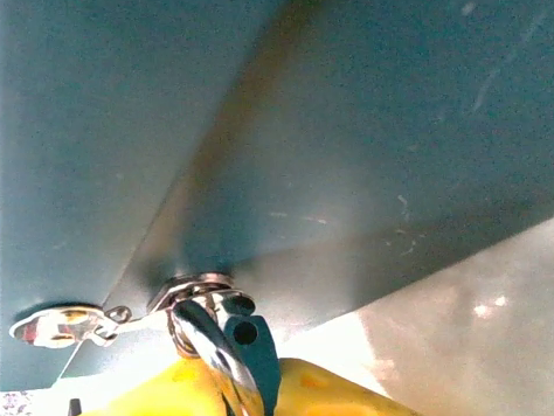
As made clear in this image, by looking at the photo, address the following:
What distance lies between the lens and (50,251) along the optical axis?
0.211 feet

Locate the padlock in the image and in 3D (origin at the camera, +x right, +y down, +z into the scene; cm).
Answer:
(254, 374), at (-0.4, 2.7, 7.3)

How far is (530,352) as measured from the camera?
7.4 centimetres

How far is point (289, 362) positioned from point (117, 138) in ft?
0.185

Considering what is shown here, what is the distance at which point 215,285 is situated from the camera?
0.275 feet

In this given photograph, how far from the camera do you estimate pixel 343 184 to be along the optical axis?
62 mm

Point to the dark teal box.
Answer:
(228, 99)

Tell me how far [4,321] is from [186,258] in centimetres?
4.0

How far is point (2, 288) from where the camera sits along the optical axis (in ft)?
0.234

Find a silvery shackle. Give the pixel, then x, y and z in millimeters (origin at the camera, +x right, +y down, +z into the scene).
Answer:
(216, 356), at (-9, 22, 68)

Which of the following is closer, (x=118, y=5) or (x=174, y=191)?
(x=118, y=5)

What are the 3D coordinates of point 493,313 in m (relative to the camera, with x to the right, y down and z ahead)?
(0.037, 0.018, 0.080)

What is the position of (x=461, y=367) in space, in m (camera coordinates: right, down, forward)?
(0.033, 0.029, 0.085)

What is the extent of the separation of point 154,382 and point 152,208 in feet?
0.115

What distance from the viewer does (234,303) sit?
3.25 inches

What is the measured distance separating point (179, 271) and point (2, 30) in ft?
0.167

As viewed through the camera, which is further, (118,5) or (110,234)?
(110,234)

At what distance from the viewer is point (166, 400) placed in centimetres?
7.2

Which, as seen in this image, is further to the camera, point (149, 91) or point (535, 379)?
point (535, 379)

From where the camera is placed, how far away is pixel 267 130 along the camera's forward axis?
50 mm
